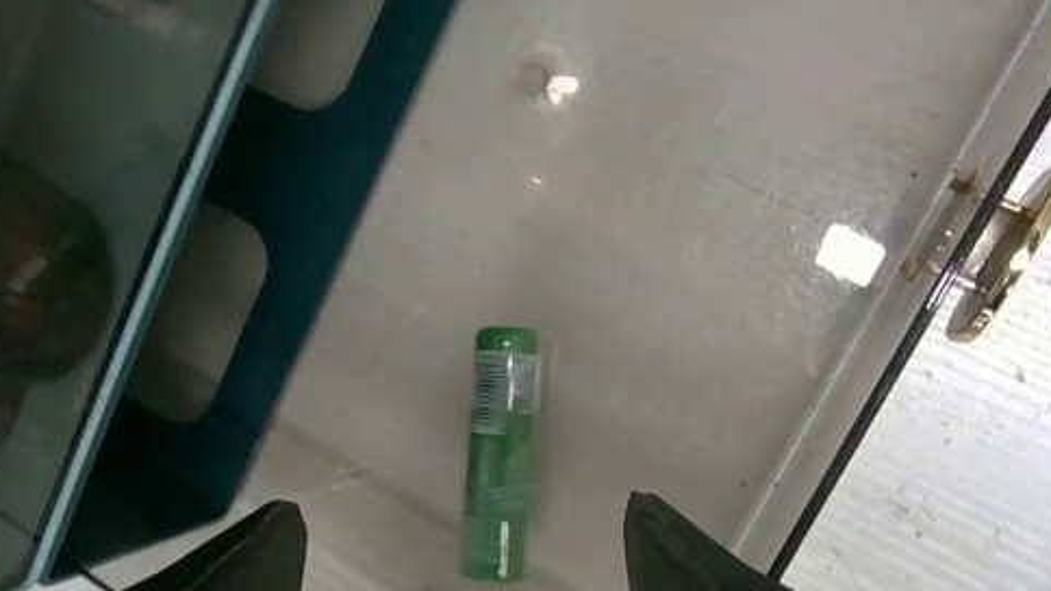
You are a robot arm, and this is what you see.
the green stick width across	0.02m.
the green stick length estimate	0.07m.
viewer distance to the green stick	0.24m.
